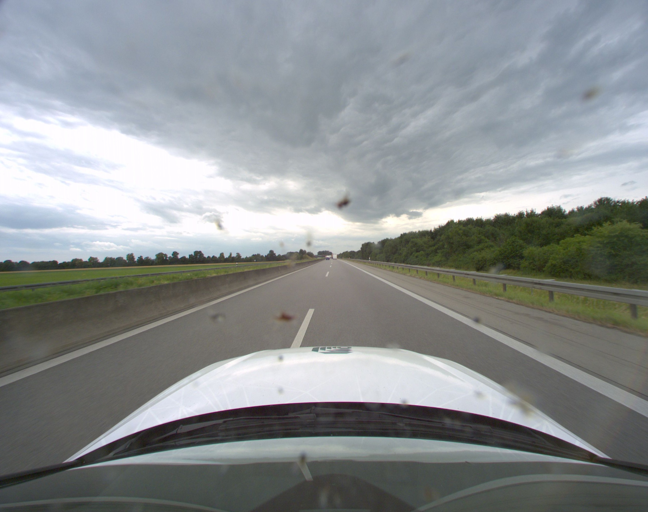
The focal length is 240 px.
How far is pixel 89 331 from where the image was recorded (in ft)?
15.2

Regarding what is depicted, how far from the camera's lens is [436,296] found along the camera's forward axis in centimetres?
879

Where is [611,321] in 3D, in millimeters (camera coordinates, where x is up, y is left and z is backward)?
(-1374, -5934, -5080)

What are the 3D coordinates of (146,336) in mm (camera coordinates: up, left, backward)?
(-1616, 3662, -4867)

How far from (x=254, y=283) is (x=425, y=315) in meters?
10.3

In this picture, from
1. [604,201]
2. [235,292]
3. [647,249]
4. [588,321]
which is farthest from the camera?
[604,201]

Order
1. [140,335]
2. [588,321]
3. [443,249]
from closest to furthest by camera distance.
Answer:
[140,335]
[588,321]
[443,249]

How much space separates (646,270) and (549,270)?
9.26 m

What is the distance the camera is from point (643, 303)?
4826mm

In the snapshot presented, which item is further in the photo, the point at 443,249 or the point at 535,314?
the point at 443,249

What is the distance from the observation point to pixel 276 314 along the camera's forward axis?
253 inches

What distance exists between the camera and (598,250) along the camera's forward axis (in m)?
23.6

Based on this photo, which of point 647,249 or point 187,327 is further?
point 647,249

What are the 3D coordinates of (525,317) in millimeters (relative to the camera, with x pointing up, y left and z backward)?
(-1461, -4625, -5680)

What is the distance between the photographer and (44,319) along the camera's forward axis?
159 inches

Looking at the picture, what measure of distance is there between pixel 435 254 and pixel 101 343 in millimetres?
70834

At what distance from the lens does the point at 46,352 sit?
3.88m

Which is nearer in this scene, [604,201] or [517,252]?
[517,252]

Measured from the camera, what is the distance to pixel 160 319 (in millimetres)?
6163

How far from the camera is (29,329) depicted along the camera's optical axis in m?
3.82

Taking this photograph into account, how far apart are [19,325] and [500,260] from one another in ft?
154

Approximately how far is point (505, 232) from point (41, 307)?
9243 cm

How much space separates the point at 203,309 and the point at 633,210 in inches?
2125
